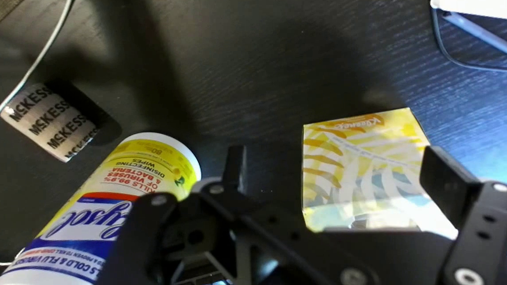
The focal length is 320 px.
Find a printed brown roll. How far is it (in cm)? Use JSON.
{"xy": [39, 113], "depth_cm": 33.2}
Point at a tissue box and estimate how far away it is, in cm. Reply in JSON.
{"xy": [364, 193], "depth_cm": 24.5}
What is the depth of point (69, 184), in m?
0.438
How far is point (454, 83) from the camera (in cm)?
32.3
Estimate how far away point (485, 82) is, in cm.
32.0
